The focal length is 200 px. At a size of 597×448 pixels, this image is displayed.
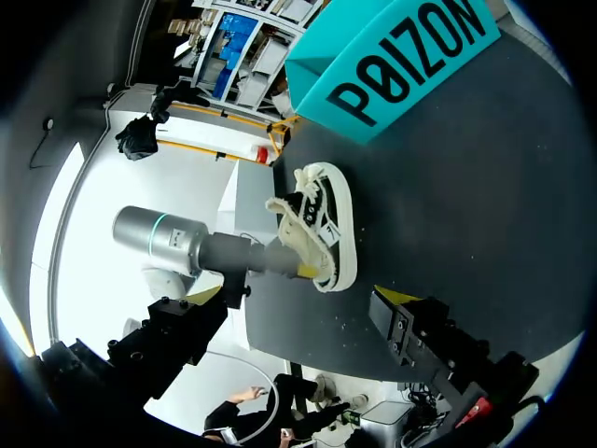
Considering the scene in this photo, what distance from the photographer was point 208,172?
1.872 metres

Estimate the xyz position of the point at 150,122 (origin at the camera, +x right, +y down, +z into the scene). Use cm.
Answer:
(-121.6, -80.6, 111.7)

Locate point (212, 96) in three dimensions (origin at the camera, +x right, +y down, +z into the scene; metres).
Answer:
(-1.072, -1.535, 1.903)

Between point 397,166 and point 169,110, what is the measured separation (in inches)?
96.76

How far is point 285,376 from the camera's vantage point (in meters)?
1.100

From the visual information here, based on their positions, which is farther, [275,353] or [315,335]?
[275,353]

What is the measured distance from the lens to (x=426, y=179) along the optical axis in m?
0.228

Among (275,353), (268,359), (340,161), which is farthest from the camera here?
(268,359)

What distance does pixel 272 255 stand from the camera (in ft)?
1.028

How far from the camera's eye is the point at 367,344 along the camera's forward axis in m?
0.263

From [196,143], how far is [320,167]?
2.255 metres

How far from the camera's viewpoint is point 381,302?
0.266ft

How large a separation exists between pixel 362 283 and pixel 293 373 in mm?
1724

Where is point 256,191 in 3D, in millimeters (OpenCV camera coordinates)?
(-144, -98, 642)

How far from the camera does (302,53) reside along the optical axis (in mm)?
369

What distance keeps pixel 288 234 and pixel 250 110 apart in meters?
2.299

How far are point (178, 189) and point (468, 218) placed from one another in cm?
204.5

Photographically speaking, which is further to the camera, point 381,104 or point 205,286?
point 205,286

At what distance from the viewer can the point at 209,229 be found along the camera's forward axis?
1.691 m

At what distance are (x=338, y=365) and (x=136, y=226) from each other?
445 millimetres

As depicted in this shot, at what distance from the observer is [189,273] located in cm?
26.9

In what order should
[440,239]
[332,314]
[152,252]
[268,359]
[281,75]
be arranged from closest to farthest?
[440,239], [152,252], [332,314], [268,359], [281,75]

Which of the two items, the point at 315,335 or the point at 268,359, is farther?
the point at 268,359
